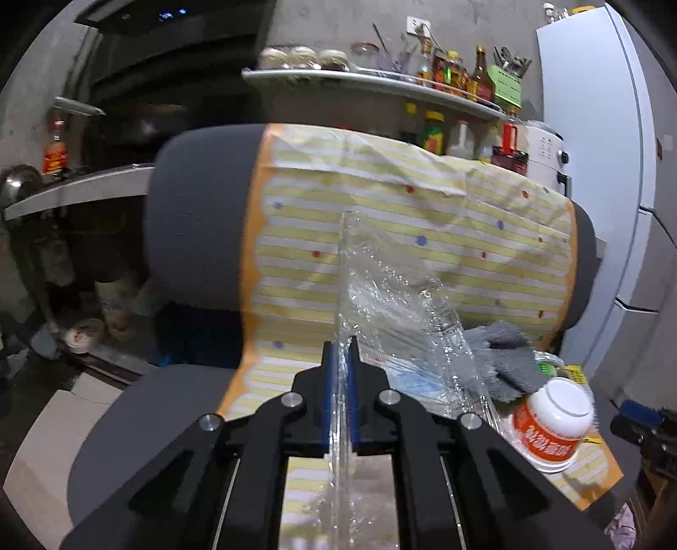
> Distance of the point at x=479, y=204 from camera < 0.2 m? (Y/N)
N
> How far is the point at x=152, y=265 from me, looking through this camera?
Roughly 0.313 m.
> Which is the more distant of the point at x=463, y=373 and the point at x=518, y=270?
The point at x=518, y=270, by depth.
> Measure the point at x=518, y=270 to the point at x=217, y=376, straight line.
Around 0.487 m.
> Distance of the point at x=217, y=376 from camera < 0.76 m? (Y/N)
Y
> Give me the range from the camera to the point at x=333, y=178.
0.324 m or so.
> Not the pixel distance, the real one: how far is the point at x=479, y=204 from the point at x=333, y=178?
It's about 0.210 m.
> Can you tell how far the point at x=461, y=189 is from the camera?
Maybe 0.319 m.
